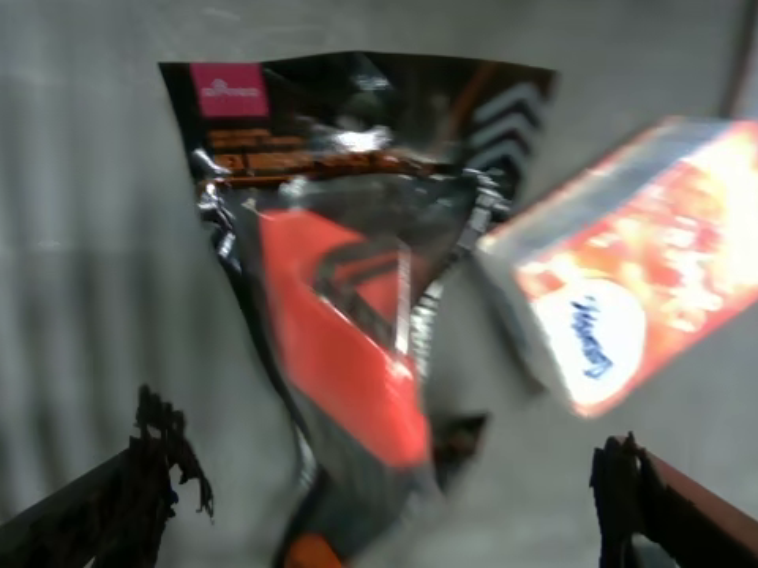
Question: A vertical line starts at the photo's centre and slides sideways. To cross the red-and-white carton at (638, 269) before reaching a side edge, which way should it slide, left or right?
Answer: Right

Question: If this photo were printed on thin paper and viewed from the back against a light, which side would the red-and-white carton at (638, 269) be on, left or right?
Answer: Left

